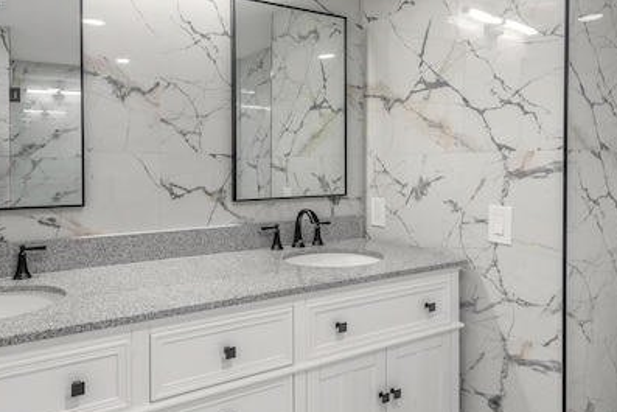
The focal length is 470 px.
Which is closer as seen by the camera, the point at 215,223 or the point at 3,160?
the point at 3,160

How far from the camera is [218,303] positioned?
1.32 m

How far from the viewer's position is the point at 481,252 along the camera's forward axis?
1.96 metres

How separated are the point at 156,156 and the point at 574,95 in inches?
60.3

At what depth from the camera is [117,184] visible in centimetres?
173

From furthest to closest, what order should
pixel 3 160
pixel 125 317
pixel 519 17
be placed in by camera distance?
pixel 519 17, pixel 3 160, pixel 125 317

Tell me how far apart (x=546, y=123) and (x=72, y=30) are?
1723mm

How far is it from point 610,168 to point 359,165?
3.38 feet

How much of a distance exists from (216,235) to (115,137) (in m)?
0.58

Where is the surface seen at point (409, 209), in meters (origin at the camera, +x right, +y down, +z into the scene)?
(0.45, 0.01, 2.23)

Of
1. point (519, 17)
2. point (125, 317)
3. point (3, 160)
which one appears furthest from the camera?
point (519, 17)

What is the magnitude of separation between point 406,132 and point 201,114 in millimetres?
954

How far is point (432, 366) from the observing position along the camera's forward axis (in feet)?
6.20

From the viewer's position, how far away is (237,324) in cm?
139

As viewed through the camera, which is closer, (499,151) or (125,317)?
(125,317)

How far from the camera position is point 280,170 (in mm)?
2158

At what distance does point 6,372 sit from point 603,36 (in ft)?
7.12

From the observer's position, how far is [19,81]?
149 cm

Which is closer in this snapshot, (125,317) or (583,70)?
(125,317)

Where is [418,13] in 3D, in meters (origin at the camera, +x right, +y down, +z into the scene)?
(0.49, -0.87, 2.11)

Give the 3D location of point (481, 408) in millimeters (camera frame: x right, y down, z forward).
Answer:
(667, 789, 2011)

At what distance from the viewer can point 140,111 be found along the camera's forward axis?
1.75m

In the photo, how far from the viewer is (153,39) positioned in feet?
5.78
